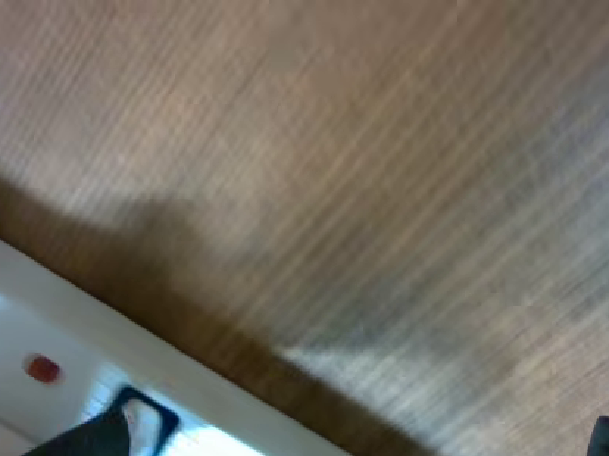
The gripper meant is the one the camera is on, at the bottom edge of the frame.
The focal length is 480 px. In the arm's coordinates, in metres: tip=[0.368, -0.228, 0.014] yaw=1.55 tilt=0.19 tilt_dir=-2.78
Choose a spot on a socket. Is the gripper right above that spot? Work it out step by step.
Socket: at (71, 397)
Spot straight below the gripper: (365, 382)
Error right in the picture ≈ -0.062 m
Error up in the picture ≈ 0.004 m
Picture right, in the arm's axes = (cos(yaw), sin(yaw)) = (cos(1.55), sin(1.55)) = (0.021, 1.000)
Picture up, in the arm's axes = (-sin(yaw), cos(yaw)) = (-1.000, 0.021)
Move = error right * picture right + error up * picture up = -0.062 * (0.021, 1.000) + 0.004 * (-1.000, 0.021) = (-0.005, -0.062) m
New position = tip + move = (0.368, -0.228) + (-0.005, -0.062) = (0.363, -0.290) m
Distance to move = sqrt((-0.005)^2 + (-0.062)^2) = 0.062 m
Lined up (within 0.02 m)? 0.062 >= 0.02, so no
